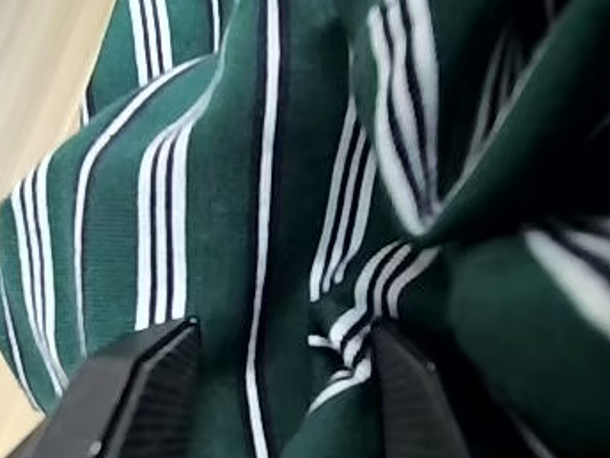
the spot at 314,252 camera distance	10 centimetres
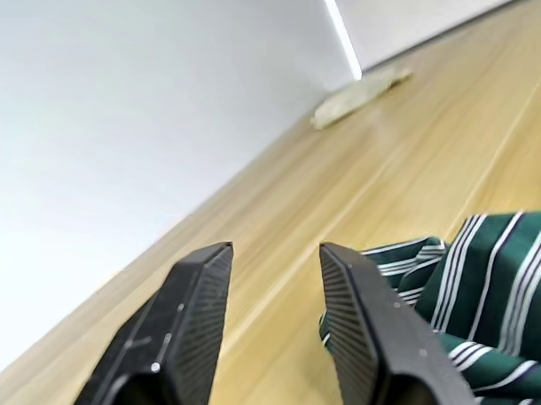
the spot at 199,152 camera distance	70 centimetres
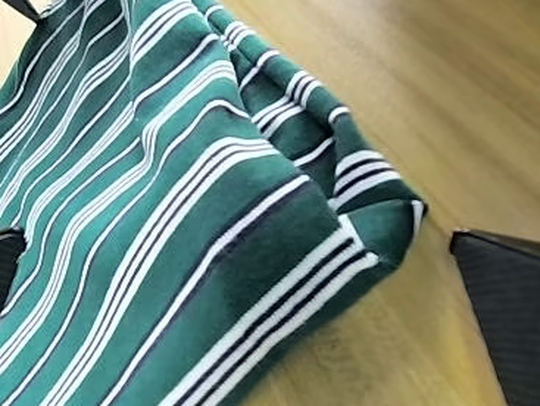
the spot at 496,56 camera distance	11 centimetres
